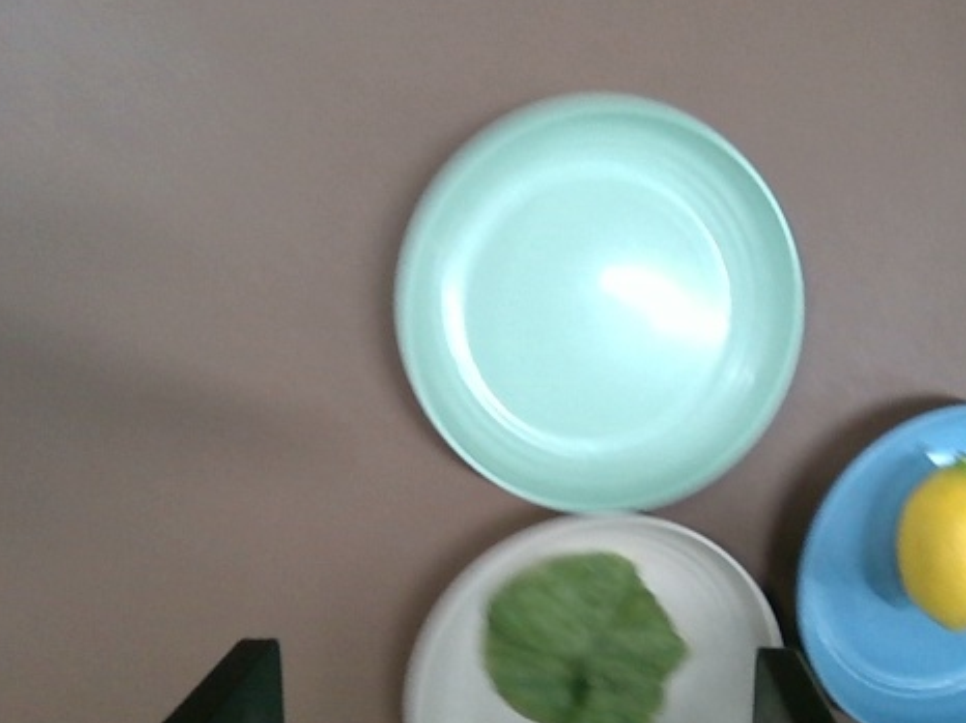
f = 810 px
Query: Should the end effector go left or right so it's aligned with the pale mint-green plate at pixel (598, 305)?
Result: The pale mint-green plate at pixel (598, 305) is positioned to the gripper's right.
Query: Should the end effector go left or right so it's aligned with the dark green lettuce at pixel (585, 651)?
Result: The dark green lettuce at pixel (585, 651) is positioned to the gripper's right.
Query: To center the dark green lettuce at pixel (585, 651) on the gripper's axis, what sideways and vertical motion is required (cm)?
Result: To center the dark green lettuce at pixel (585, 651) on the tool axis, the gripper moves 1.8 cm right and 9.7 cm down.
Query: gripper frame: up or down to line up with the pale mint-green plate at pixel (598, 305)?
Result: To aim directly at the pale mint-green plate at pixel (598, 305), the end effector must shift, in its own frame, up.
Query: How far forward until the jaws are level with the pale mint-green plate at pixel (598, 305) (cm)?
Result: The gripper's remaining advance to be level with the pale mint-green plate at pixel (598, 305) is 24.4 cm.
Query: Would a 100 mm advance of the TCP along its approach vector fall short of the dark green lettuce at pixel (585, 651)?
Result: Yes.
